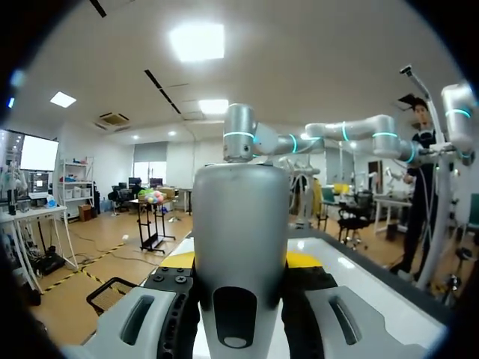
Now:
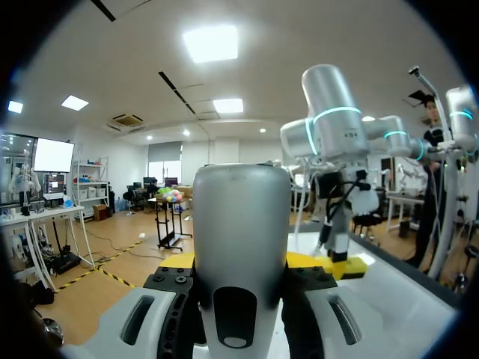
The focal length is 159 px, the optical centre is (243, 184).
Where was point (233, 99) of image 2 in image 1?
[219, 100]
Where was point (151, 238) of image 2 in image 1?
[134, 240]
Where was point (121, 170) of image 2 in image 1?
[107, 170]
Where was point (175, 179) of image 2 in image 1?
[160, 179]
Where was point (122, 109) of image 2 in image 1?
[108, 108]
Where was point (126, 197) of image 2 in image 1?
[110, 197]
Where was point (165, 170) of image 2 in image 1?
[151, 171]
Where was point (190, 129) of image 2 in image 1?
[175, 129]
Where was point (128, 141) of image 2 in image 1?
[114, 140]
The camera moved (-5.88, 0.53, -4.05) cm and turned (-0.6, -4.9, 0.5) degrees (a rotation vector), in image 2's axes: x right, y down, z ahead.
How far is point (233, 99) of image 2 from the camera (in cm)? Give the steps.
In image 1: (219, 100)
Lens distortion: too large to triangulate
Depth by eye ≈ 286.9 cm
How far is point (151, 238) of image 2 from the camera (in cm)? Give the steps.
In image 1: (134, 240)
Lens distortion: too large to triangulate
Depth by eye ≈ 236.5 cm
